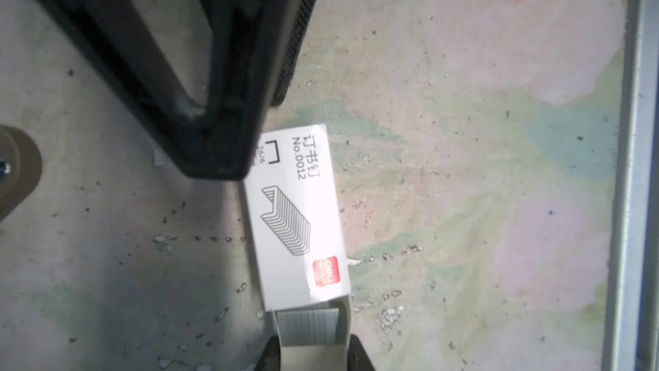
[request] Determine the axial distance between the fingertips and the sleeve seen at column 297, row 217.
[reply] I'd say 0.5 in.
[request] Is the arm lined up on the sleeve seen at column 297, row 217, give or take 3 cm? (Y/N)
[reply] N
